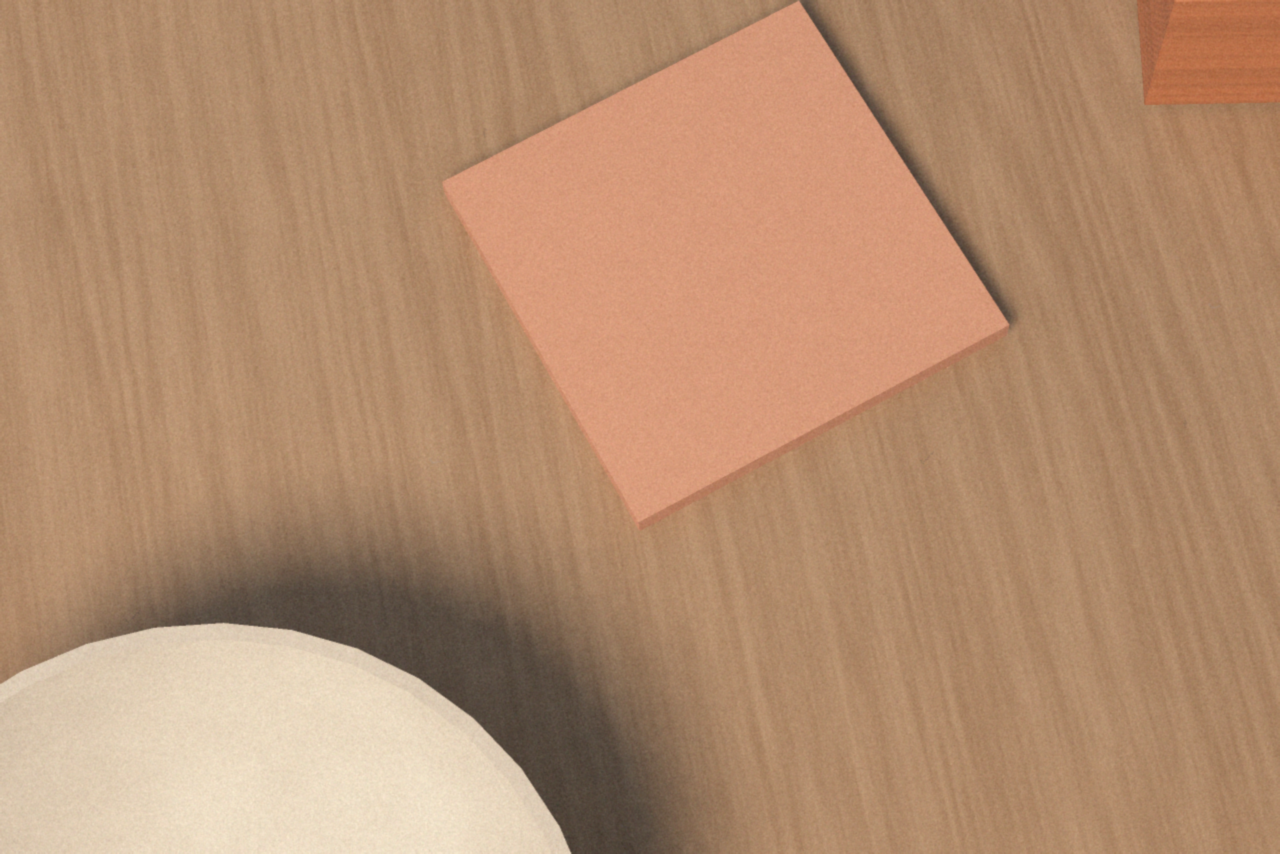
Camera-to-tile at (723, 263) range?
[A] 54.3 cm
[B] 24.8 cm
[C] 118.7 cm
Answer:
[A] 54.3 cm
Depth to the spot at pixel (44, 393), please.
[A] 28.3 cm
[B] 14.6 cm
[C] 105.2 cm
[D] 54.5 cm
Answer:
[D] 54.5 cm
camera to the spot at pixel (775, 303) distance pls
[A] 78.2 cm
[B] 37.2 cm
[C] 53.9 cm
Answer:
[C] 53.9 cm
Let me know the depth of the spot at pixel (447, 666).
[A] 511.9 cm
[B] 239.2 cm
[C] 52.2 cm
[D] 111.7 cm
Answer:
[C] 52.2 cm
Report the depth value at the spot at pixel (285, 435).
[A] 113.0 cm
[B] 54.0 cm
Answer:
[B] 54.0 cm
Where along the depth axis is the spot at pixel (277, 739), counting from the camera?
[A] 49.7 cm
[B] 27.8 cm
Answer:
[A] 49.7 cm
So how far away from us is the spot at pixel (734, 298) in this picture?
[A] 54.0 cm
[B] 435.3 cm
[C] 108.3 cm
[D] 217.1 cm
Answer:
[A] 54.0 cm
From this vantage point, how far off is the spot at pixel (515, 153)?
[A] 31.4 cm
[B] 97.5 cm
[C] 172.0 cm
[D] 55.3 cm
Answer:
[D] 55.3 cm
